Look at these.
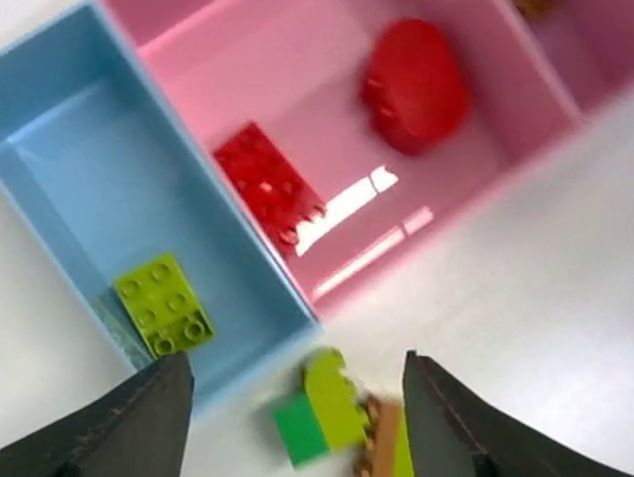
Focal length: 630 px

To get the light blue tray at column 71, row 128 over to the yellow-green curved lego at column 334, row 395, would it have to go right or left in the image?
right
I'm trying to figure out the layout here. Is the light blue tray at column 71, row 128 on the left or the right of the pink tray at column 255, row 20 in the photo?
left
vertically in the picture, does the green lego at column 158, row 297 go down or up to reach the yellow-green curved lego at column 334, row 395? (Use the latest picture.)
down
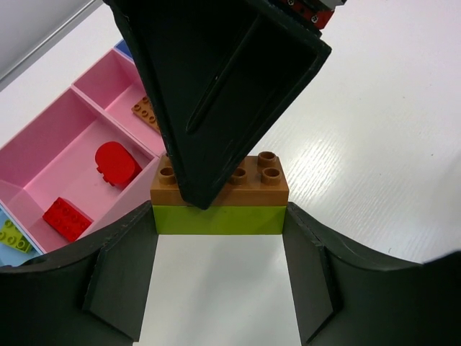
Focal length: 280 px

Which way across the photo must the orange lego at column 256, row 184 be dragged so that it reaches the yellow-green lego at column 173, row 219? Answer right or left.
left
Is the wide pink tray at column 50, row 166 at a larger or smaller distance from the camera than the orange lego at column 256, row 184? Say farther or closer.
farther
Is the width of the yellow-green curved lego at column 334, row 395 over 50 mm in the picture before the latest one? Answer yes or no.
no
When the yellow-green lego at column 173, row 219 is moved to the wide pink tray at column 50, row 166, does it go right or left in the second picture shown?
left
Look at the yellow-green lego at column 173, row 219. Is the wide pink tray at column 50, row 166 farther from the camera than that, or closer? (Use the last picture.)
farther
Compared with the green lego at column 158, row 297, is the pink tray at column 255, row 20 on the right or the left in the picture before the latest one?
right
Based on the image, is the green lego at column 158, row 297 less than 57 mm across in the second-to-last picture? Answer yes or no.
yes
